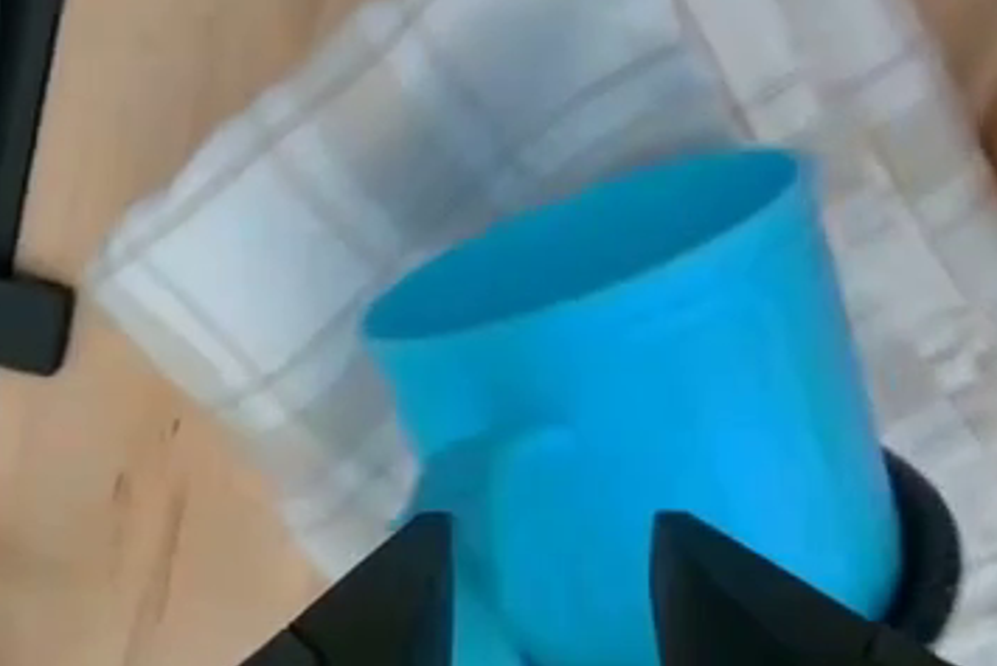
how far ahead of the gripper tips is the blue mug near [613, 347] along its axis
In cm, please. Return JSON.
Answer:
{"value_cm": 2.6}
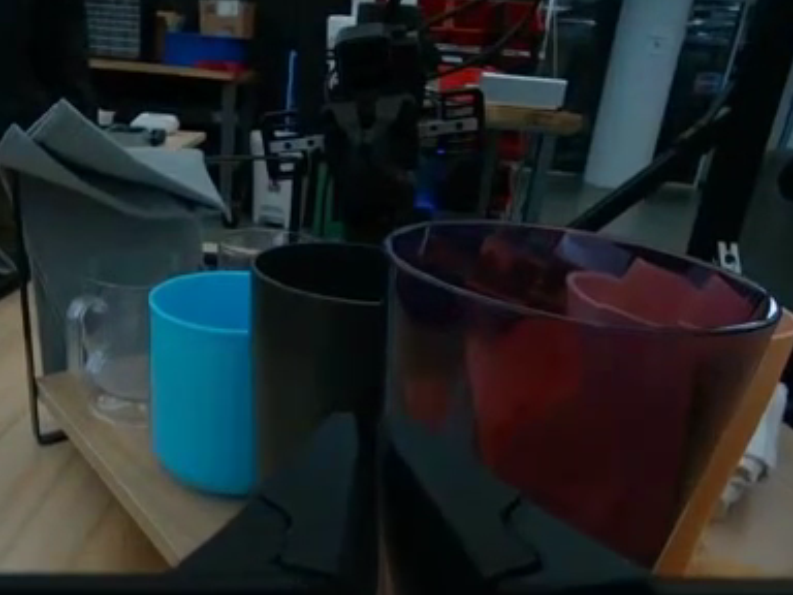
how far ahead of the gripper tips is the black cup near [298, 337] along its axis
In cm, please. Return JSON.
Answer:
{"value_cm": 11.5}
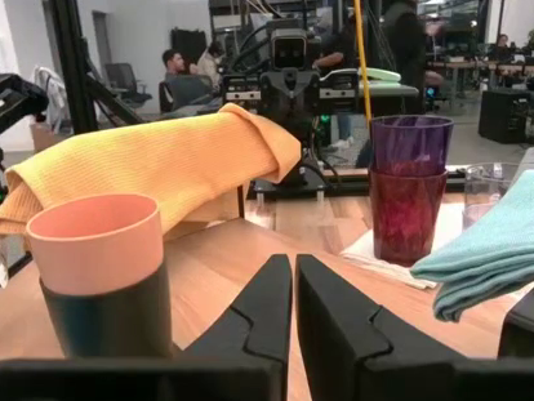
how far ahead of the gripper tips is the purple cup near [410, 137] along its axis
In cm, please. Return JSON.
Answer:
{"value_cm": 36.4}
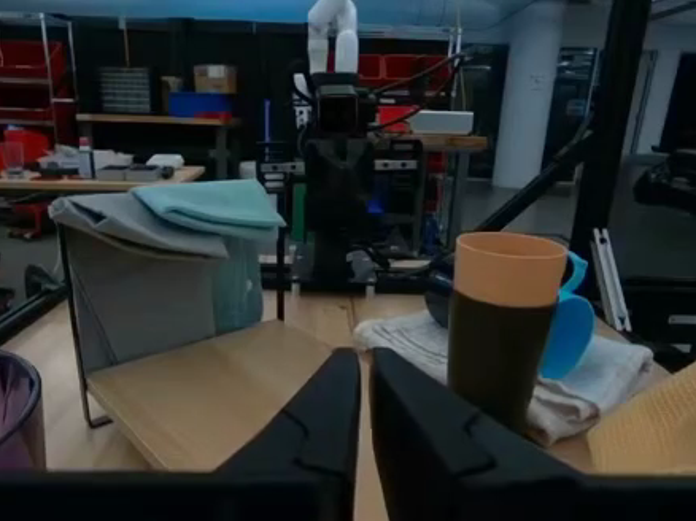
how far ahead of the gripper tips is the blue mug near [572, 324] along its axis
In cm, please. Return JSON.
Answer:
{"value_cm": 33.3}
